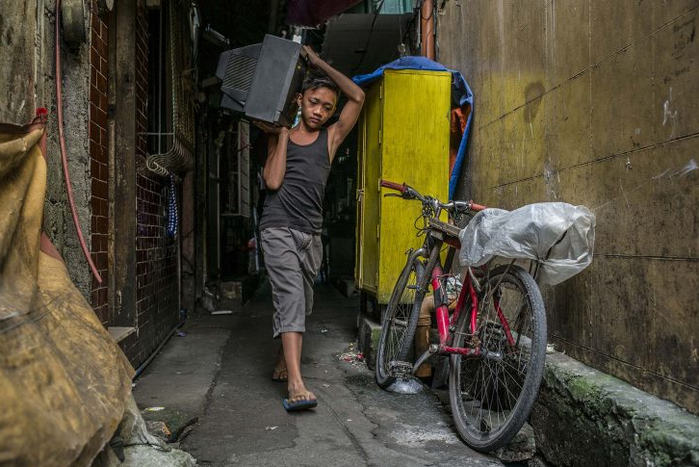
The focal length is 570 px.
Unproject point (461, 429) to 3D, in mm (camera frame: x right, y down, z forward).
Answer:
(568, 995, 2895)

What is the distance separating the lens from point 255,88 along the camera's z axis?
3.74 metres

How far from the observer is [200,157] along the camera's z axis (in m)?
7.50

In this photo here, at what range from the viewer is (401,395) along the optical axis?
148 inches

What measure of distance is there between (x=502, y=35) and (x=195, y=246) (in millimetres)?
4552

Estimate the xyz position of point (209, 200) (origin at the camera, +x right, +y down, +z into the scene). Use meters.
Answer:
(-2.05, -0.48, 8.35)

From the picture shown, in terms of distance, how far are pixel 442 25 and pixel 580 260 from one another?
3.95 meters

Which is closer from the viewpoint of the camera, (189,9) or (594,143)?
(594,143)

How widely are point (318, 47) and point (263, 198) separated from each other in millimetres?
5771

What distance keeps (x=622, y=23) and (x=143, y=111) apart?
3566mm

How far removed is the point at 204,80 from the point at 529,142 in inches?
195

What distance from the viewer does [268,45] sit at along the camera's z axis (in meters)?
3.84

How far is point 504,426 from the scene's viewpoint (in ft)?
8.29

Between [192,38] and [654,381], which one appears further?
[192,38]

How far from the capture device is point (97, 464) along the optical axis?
6.05 ft

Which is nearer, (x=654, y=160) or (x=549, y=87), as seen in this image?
(x=654, y=160)

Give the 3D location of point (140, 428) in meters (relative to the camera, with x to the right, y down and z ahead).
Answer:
(-0.83, 0.78, 2.27)

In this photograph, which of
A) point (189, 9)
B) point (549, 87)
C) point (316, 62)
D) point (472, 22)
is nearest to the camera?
point (549, 87)

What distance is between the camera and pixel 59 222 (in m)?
2.91

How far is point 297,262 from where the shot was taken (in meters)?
3.68

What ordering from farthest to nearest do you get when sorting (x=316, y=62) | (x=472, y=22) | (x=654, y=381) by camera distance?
(x=472, y=22)
(x=316, y=62)
(x=654, y=381)

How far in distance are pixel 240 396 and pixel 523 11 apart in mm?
3043

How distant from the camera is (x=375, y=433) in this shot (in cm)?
305
